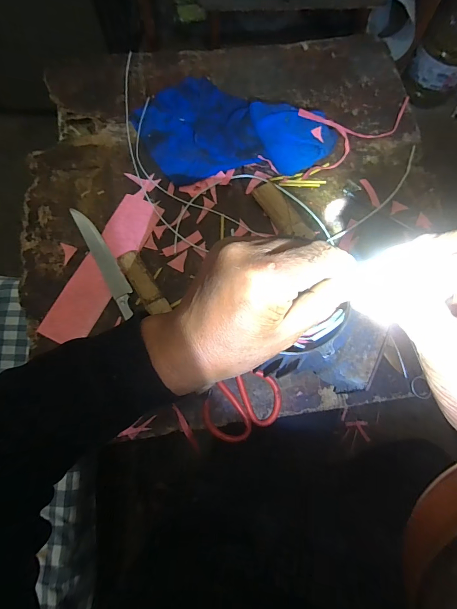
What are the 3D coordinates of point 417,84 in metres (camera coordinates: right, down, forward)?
(0.789, -0.923, 1.377)

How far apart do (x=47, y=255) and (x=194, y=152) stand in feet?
1.004

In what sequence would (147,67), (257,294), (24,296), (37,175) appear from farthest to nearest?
(147,67)
(37,175)
(24,296)
(257,294)

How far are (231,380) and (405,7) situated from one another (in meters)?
1.429

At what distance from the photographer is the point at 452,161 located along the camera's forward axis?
146.9 cm

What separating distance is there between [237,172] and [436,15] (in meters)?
1.173

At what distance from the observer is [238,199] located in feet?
1.888

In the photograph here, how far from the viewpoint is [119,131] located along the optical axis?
1.989ft

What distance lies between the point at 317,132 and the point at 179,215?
0.281 meters

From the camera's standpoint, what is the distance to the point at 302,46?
68.3 cm

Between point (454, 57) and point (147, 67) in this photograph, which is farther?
point (454, 57)

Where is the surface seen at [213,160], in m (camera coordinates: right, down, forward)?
(-0.027, -0.255, 0.582)

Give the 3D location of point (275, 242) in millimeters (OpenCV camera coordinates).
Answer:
(29, -38, 204)

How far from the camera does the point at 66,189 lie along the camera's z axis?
1.859 feet

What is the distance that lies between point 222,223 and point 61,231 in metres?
0.267

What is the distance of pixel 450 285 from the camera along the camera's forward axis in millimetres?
181

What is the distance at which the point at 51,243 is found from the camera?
21.11 inches

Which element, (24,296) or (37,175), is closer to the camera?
(24,296)

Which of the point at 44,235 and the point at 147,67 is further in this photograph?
the point at 147,67

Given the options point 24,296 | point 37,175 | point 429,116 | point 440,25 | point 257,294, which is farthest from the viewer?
point 429,116

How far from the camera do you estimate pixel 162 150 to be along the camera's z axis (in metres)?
0.589

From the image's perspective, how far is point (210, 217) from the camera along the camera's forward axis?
56.3 cm

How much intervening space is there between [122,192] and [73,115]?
0.204m
